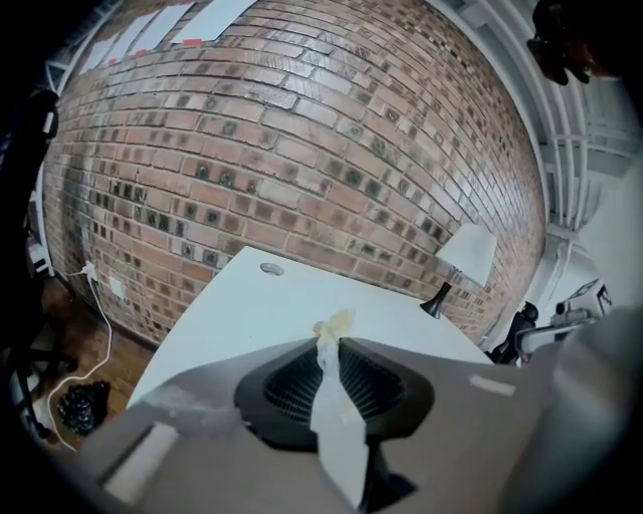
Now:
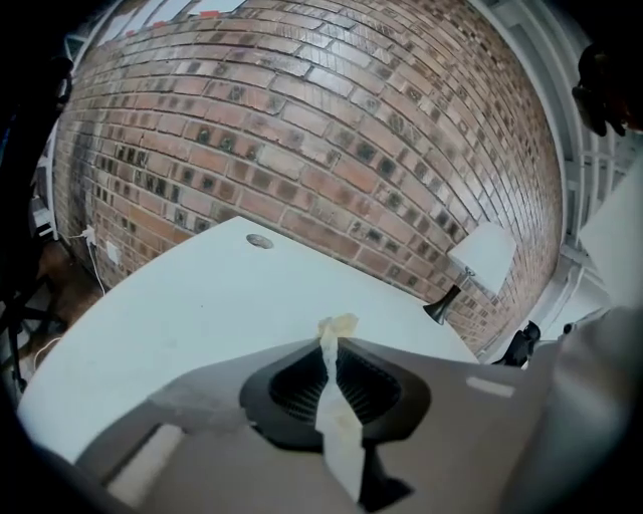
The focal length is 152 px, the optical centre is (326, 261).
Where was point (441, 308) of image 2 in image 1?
[436, 304]
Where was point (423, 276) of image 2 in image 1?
[416, 278]
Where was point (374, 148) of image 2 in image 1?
[361, 172]
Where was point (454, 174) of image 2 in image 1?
[434, 184]
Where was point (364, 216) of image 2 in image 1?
[357, 233]
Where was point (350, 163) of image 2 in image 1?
[341, 189]
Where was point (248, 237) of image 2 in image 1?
[261, 266]
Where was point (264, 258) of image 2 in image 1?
[280, 285]
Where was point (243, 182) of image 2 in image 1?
[247, 214]
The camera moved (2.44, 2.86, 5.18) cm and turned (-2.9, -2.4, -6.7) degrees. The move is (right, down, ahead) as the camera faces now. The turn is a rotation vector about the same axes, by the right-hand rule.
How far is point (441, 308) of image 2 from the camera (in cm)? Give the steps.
In image 1: (436, 304)
Lens distortion: too large to triangulate
Estimated depth ≈ 43.8 cm
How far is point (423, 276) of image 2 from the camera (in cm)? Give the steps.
In image 1: (416, 278)
Lens distortion: too large to triangulate
Estimated depth ≈ 52.2 cm
